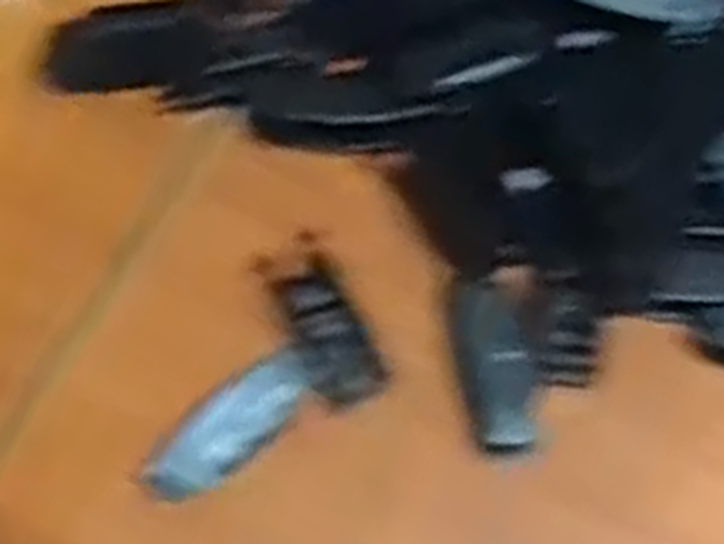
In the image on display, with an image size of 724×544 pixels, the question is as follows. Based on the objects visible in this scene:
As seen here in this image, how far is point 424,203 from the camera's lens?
40.5cm

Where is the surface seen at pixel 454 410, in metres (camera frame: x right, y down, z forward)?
(0.024, 0.036, 0.385)

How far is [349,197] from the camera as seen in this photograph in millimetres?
409

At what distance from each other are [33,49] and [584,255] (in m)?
0.165

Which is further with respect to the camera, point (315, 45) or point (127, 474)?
point (315, 45)

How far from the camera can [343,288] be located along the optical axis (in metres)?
0.396

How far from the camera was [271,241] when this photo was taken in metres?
0.405

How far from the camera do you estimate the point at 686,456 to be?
38.2 centimetres

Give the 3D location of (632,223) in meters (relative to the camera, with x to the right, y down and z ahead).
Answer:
(0.072, -0.013, 0.394)

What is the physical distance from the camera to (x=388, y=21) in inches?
16.52

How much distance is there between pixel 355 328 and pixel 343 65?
7.9 centimetres

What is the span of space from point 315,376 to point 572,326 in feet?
0.224

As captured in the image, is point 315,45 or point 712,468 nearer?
point 712,468

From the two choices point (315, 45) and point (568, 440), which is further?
point (315, 45)

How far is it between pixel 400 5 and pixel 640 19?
68 millimetres

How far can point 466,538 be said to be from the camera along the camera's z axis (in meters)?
0.377

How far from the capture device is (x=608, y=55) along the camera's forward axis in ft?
1.326

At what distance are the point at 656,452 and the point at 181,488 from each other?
0.396 ft

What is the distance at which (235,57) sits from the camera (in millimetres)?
419

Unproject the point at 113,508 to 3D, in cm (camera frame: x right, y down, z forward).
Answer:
(-6.2, 5.9, 37.3)

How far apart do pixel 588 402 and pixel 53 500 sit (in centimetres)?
13.8
